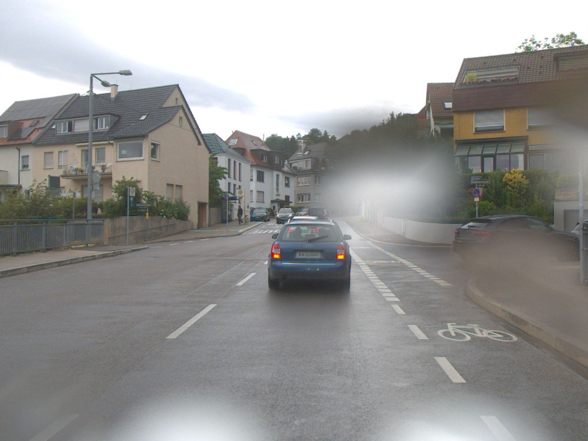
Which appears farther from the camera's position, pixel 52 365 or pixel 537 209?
pixel 537 209

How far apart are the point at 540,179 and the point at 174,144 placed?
28.8 m

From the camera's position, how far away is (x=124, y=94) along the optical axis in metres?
57.1

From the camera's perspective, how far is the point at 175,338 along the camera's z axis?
7998mm

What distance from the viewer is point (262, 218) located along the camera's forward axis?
71716 millimetres

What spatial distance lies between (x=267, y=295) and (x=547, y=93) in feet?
104

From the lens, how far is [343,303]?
11387 millimetres

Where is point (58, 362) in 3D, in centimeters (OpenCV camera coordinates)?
(-253, 145, 673)

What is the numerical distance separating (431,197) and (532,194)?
5.62 meters

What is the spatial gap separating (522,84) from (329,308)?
32.5 metres

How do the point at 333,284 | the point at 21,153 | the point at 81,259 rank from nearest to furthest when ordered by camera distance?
the point at 333,284, the point at 81,259, the point at 21,153

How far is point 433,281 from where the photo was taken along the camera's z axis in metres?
14.9

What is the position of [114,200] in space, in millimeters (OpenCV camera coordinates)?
(-12805, -1328, 44455)

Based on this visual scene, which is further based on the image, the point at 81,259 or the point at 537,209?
the point at 537,209

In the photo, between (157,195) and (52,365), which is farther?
(157,195)

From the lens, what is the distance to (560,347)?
7.22 metres

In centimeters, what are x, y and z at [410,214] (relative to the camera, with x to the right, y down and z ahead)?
(764, -36, 4037)

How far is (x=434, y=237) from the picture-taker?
35.0 meters

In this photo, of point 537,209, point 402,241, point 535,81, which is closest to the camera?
point 537,209

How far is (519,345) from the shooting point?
753cm

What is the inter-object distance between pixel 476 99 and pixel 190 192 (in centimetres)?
2483

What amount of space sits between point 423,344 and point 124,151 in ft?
150

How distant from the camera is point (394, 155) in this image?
44.7 m
